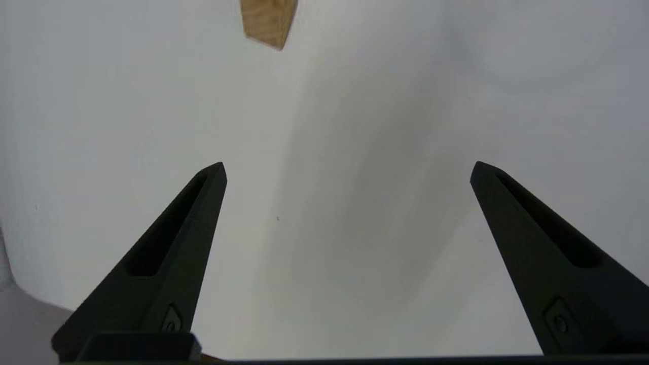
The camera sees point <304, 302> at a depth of 30 centimetres.
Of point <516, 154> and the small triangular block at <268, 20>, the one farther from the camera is point <516, 154>.
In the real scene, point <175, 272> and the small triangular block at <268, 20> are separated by 15 centimetres, point to point.
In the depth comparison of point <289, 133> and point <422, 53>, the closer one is point <422, 53>.
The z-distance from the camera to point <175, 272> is 8 centimetres.
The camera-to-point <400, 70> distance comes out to 20 centimetres.
